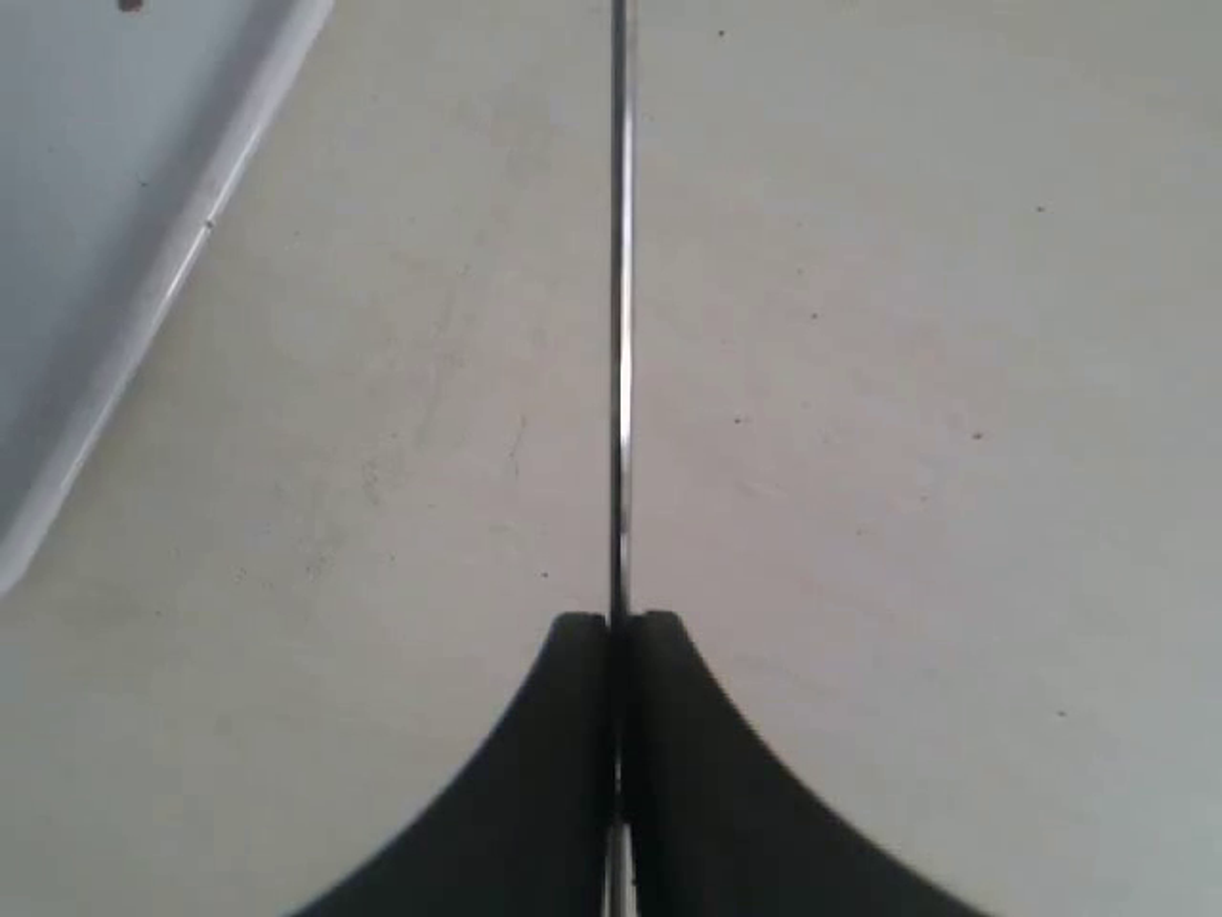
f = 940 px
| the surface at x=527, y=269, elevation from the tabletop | 0 in |
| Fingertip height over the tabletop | 3 in |
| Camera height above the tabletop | 8 in |
